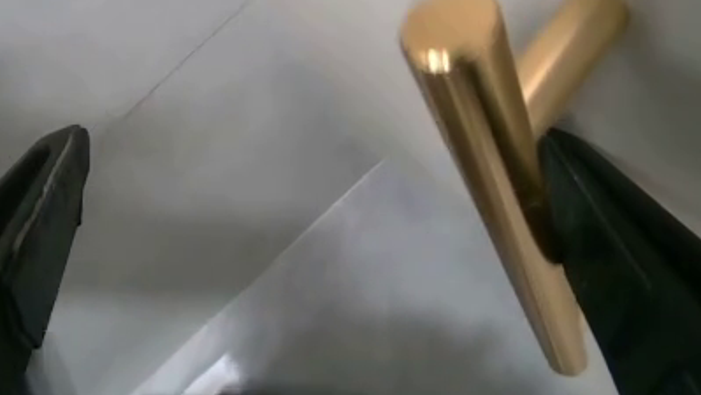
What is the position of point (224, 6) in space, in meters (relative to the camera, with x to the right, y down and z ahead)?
(-0.137, -0.208, 0.598)

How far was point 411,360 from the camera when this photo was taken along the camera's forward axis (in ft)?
2.507

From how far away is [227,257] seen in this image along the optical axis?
83.8 cm

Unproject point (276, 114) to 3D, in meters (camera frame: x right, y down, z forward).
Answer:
(-0.097, -0.107, 0.735)

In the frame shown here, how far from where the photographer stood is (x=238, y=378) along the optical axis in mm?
869

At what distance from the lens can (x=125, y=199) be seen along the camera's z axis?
689mm

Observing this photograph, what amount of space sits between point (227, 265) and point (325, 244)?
0.497ft

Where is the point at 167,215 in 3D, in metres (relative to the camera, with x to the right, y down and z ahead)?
(-0.243, 0.024, 0.740)

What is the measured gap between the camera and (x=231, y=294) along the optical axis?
2.922 feet

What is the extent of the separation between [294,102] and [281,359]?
0.374 metres

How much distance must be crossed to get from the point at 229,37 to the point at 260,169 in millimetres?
206

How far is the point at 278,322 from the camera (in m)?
0.871

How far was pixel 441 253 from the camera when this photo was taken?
0.803 metres

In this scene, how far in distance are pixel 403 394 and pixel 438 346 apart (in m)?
0.074

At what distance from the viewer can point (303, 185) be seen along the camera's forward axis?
0.836 m

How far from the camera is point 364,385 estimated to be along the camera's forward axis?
2.553ft

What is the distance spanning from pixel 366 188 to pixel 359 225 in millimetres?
59

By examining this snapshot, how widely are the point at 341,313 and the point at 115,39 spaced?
1.589 feet
